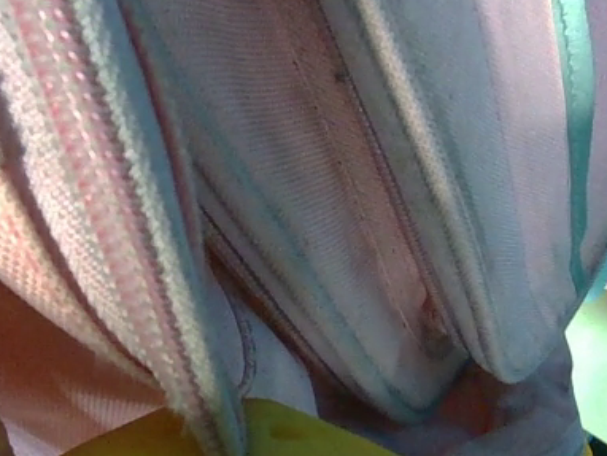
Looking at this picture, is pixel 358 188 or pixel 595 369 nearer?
pixel 358 188

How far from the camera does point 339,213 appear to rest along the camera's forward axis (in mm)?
121

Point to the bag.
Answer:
[193,145]

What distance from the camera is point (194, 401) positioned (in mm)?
72

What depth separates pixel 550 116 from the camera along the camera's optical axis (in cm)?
15.8

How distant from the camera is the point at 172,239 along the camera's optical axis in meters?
0.069

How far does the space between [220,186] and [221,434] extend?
36 mm

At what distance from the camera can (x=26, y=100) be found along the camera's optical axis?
0.058 m

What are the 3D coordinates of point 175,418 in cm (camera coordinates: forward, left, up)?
(8.1, 1.7, -2.5)

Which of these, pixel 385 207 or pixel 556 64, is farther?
pixel 556 64

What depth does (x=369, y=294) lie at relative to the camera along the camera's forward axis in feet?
0.443

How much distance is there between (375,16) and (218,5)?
2.5 centimetres

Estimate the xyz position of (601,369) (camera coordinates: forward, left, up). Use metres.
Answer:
(0.549, -0.245, -0.117)

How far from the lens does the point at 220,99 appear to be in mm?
88

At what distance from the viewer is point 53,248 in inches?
2.66

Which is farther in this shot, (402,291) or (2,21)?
(402,291)

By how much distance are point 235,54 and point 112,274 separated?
3.9cm

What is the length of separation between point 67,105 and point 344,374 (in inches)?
3.65
